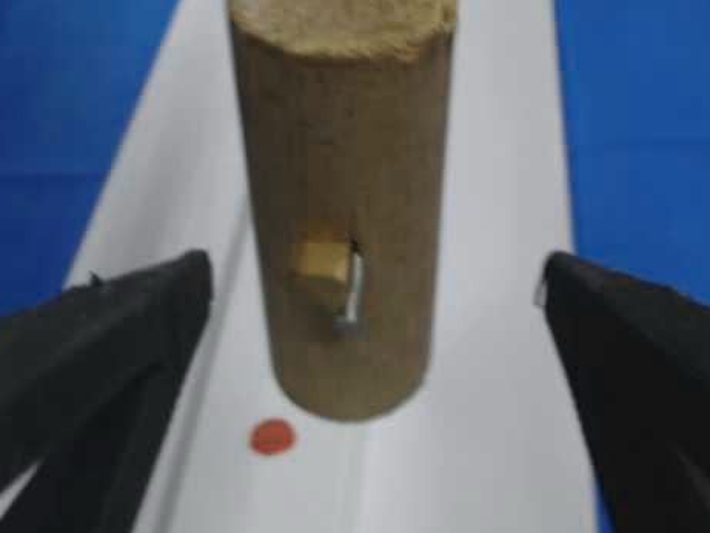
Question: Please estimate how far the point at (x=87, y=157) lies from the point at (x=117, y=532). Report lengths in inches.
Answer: roughly 16 in

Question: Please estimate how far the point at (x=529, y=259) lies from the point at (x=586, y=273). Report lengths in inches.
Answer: roughly 11 in

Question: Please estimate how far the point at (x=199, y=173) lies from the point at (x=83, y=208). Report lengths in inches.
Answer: roughly 2 in

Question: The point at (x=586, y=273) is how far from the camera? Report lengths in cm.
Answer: Approximately 14 cm.

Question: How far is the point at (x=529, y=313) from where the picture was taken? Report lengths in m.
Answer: The point at (x=529, y=313) sits about 0.41 m away.

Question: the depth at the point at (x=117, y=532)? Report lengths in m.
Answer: I'd estimate 0.13 m.

